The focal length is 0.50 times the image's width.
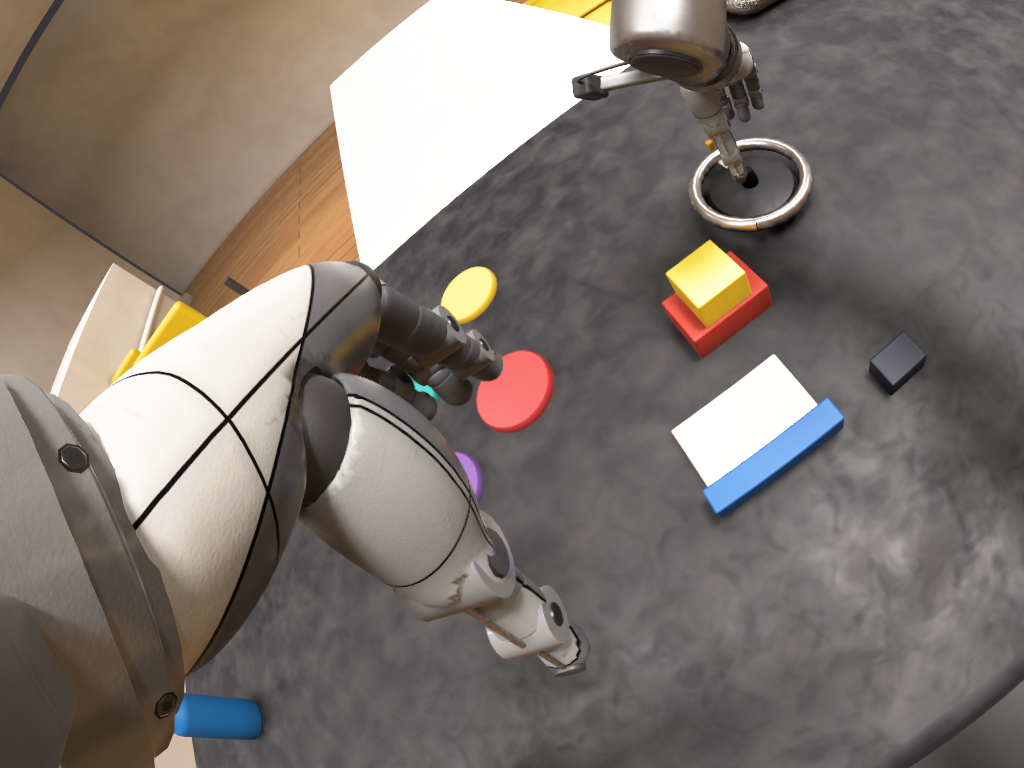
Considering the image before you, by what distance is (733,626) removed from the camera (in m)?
0.352

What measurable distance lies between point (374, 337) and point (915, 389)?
1.427 feet

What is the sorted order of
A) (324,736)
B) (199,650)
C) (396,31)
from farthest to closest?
(396,31) > (324,736) > (199,650)

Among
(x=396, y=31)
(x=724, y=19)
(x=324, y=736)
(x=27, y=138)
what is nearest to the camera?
(x=724, y=19)

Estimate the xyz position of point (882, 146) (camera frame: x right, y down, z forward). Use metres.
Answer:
(0.426, -0.273, 0.436)

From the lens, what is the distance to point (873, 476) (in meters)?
0.337

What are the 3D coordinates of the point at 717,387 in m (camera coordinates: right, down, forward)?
(0.191, 0.003, 0.450)

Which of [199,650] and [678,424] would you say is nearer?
[199,650]

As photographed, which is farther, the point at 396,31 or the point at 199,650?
the point at 396,31

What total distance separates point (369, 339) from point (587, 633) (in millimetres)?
393

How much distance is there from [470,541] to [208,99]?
544.5 cm

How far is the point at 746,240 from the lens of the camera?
0.496 m

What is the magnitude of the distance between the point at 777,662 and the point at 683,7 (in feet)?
1.498

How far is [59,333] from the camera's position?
2.959 meters

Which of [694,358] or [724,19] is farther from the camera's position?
[694,358]

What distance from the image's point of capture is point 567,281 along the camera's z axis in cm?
61.4

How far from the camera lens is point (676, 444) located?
0.450m

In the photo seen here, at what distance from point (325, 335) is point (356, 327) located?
14 millimetres

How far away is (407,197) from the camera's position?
3.132 feet

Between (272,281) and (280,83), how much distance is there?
17.342ft

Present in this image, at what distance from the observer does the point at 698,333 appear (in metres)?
0.446

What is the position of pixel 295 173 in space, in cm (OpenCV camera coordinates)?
(-207.9, -202.2, 433.3)

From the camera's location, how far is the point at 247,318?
0.268ft
